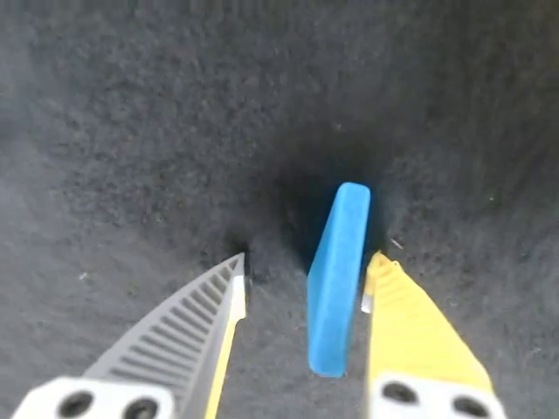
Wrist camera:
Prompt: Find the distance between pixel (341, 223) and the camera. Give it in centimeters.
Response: ~11.5 centimeters

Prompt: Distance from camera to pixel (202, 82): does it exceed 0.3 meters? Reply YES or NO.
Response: NO

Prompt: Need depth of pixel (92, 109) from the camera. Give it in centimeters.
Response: ~11.8 centimeters

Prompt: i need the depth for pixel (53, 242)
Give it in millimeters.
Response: ~134 millimeters

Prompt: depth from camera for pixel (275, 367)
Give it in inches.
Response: ~6.2 inches

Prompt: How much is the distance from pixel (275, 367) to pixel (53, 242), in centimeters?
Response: ~9.4 centimeters

